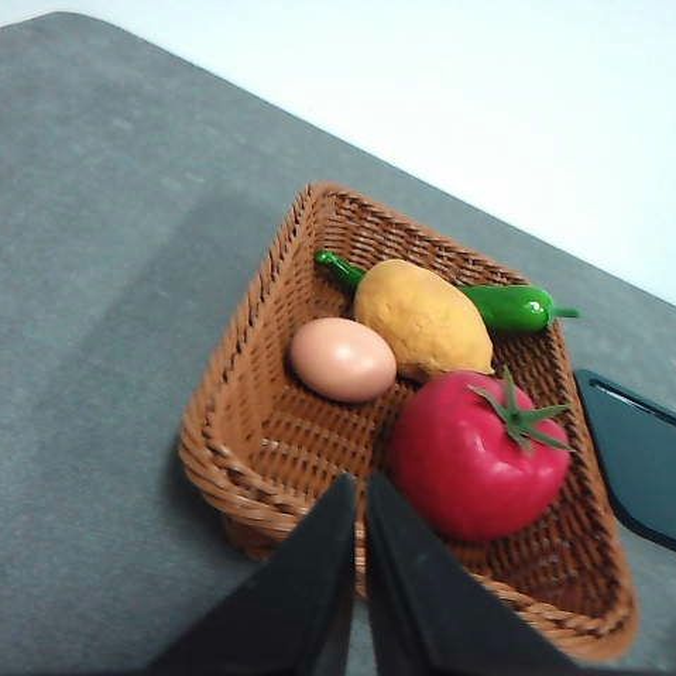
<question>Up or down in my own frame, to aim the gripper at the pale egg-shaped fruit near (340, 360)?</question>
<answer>Down</answer>
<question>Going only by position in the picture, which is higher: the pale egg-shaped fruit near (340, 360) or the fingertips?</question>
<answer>The pale egg-shaped fruit near (340, 360)</answer>
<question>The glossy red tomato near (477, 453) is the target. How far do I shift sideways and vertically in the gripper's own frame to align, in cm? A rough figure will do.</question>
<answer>Right: 5 cm, down: 7 cm</answer>
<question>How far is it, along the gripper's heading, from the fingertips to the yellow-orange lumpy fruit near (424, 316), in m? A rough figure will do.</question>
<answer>Approximately 0.24 m</answer>
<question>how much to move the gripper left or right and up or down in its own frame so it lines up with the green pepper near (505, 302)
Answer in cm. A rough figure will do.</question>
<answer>Right: 9 cm, down: 5 cm</answer>
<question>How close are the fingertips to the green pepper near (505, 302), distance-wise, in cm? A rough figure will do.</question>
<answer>Approximately 32 cm</answer>
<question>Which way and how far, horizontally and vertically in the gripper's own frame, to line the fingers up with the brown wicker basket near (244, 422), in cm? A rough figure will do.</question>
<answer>Left: 5 cm, down: 6 cm</answer>
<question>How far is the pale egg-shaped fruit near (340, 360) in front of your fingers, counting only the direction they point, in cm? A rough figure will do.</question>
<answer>Approximately 20 cm</answer>
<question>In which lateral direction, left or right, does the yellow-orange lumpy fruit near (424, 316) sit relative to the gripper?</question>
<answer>Right</answer>
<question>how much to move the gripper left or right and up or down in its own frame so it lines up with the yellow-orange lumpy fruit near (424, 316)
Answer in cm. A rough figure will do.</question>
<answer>Right: 3 cm, down: 4 cm</answer>
